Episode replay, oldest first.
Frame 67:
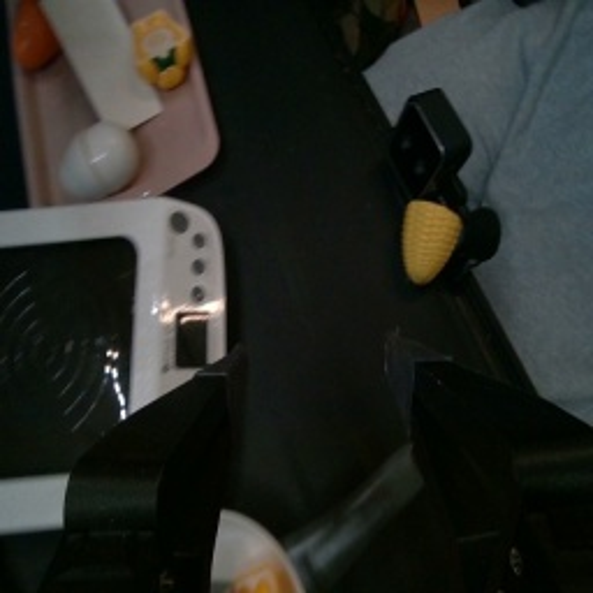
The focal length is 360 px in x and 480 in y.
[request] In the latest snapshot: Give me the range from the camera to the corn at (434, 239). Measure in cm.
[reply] About 24.1 cm
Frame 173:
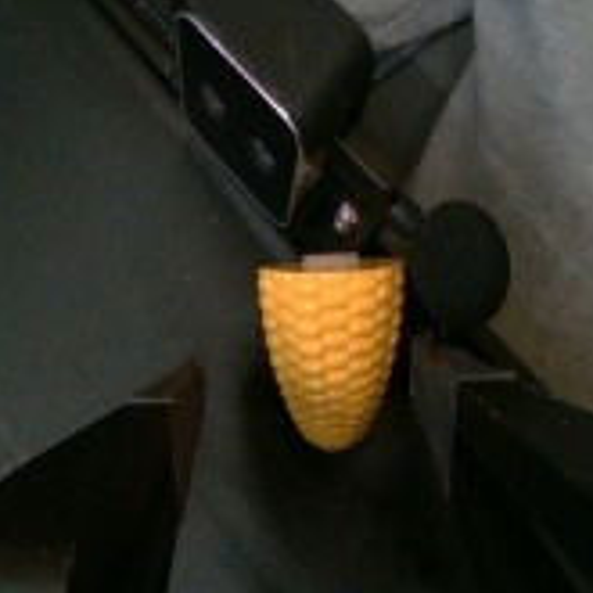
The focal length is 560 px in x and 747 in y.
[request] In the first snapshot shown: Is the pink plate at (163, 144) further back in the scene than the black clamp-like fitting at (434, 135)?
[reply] Yep
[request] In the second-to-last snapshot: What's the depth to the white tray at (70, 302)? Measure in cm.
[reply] About 23.8 cm
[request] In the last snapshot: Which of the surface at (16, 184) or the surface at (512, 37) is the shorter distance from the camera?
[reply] The surface at (16, 184)
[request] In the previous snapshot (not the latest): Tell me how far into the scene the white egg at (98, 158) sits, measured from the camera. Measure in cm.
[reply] About 26.6 cm
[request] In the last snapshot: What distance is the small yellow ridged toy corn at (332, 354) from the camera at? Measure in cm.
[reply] About 13.6 cm
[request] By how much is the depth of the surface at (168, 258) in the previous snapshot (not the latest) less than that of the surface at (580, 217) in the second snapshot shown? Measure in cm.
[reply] 5.8 cm
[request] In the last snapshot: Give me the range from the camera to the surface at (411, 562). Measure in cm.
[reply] About 16.5 cm
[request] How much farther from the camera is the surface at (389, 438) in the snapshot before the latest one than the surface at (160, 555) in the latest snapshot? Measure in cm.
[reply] 12.8 cm
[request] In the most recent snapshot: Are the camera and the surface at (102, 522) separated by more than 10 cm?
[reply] Nope
